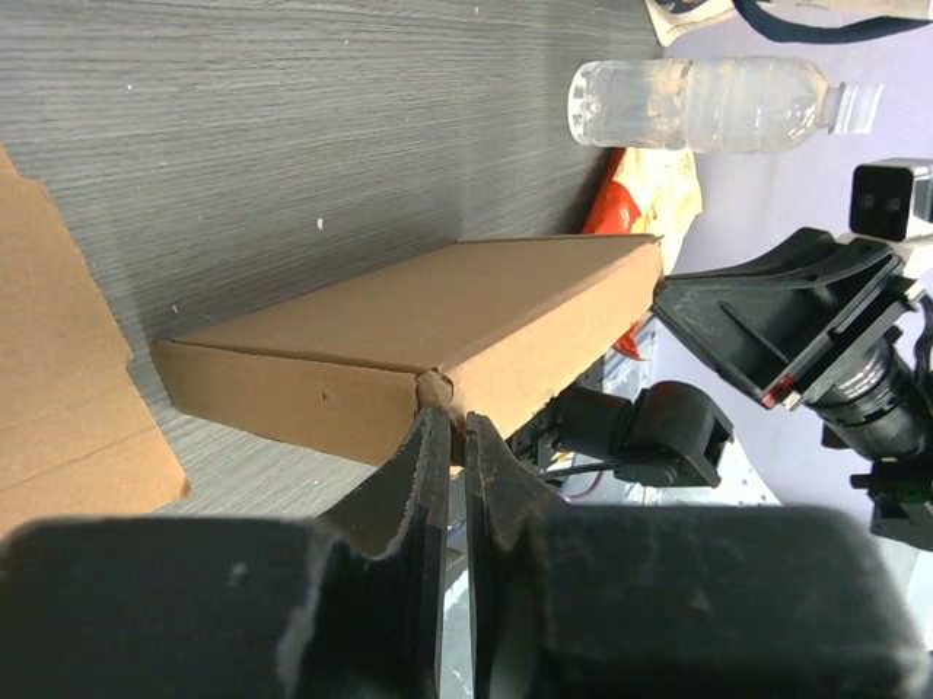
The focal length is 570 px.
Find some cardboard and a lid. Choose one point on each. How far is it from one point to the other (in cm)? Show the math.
Cardboard: pixel (481, 326), depth ≈ 17.9 cm
Lid: pixel (856, 98), depth ≈ 36.2 cm
Difference across the image ≈ 29.0 cm
Depth difference = 36.2 - 17.9 = 18.3 cm
Distance = sqrt(difference across the image^2 + depth difference^2) = sqrt(29.0^2 + 18.3^2) = 34.3 cm
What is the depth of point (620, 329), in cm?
25.2
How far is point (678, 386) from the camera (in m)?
0.488
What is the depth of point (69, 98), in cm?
17.7
